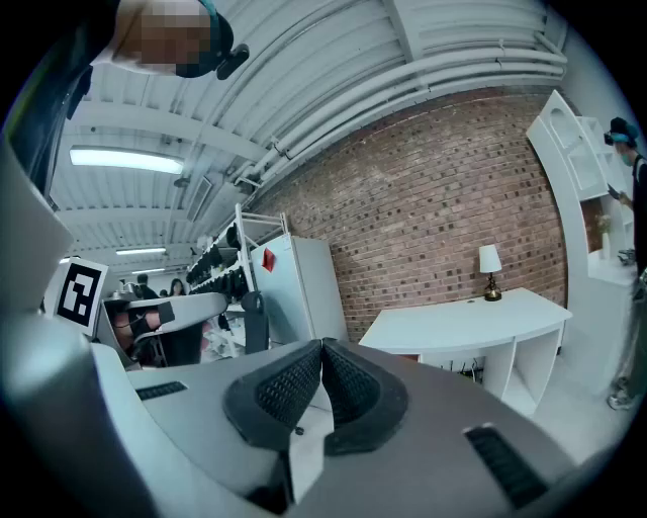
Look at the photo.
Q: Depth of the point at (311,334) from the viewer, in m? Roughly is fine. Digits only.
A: 1.01
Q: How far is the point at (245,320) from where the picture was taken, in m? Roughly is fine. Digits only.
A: 1.16
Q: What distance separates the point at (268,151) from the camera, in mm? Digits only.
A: 1649
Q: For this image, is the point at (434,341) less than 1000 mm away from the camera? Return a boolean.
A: true
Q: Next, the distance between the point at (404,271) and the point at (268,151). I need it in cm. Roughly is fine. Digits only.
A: 208
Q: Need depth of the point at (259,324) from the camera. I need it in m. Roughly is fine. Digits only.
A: 0.99
